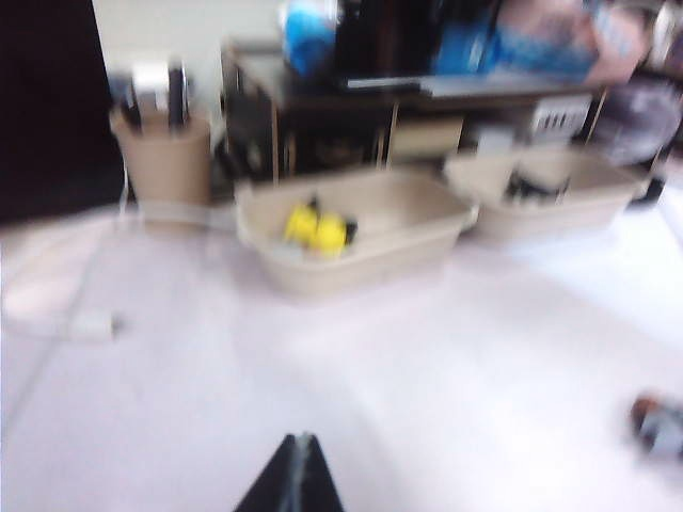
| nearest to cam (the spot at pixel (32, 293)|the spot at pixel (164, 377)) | The spot at pixel (164, 377). |
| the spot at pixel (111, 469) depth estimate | 23.1 cm. |
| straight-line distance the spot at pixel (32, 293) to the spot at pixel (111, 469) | 16.6 cm. |
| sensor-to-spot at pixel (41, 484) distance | 22.1 cm. |
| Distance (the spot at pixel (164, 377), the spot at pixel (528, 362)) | 22.3 cm. |
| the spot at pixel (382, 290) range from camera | 36.3 cm. |
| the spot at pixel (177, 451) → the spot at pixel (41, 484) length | 6.0 cm. |
